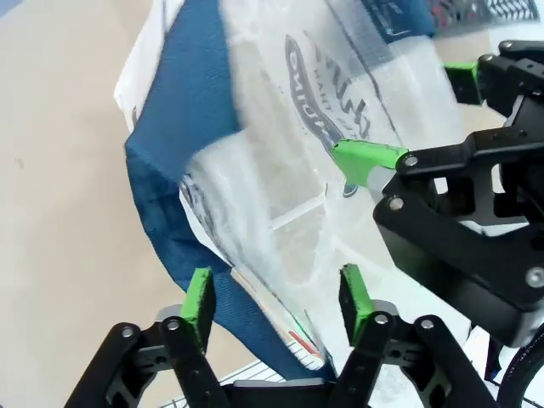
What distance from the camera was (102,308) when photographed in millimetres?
345

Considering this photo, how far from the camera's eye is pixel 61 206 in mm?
302

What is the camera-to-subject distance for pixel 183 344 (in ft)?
0.298

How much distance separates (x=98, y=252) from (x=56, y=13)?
0.298 metres

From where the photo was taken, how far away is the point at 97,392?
70mm

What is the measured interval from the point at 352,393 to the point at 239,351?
39.9cm

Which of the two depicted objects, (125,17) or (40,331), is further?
(40,331)

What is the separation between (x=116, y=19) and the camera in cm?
27.2

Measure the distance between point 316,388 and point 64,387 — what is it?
0.493m

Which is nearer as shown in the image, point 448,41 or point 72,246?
point 72,246

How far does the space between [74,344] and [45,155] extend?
0.855 ft

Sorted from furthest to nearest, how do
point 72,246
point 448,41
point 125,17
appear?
1. point 448,41
2. point 72,246
3. point 125,17

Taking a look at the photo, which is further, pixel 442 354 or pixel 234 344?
pixel 234 344

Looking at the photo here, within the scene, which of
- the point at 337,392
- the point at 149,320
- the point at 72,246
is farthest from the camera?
the point at 149,320

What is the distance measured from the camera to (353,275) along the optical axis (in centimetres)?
13.5

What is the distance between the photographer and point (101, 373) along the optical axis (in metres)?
0.077

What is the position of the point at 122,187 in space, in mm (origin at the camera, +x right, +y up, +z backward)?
(-170, 23, -323)

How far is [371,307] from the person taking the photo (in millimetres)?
112

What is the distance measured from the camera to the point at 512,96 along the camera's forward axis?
0.099 metres

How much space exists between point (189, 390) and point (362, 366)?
5.1cm

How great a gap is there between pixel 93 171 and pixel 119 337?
275mm

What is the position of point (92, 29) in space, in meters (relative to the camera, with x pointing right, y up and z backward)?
(-0.205, 0.203, -0.266)

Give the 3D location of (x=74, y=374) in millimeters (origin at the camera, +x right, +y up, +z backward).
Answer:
(-300, -253, -349)
